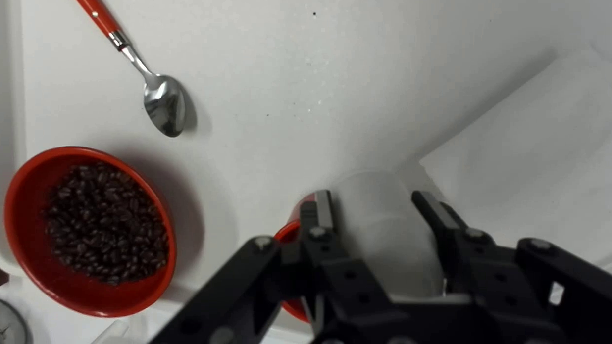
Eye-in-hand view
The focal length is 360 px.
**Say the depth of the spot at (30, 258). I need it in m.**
0.333 m

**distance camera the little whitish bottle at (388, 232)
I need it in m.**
0.128 m

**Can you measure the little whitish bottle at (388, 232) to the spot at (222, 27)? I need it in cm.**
25.3 cm

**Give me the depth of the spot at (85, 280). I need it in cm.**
35.4 cm

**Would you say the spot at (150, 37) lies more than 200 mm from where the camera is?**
yes

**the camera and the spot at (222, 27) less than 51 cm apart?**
yes

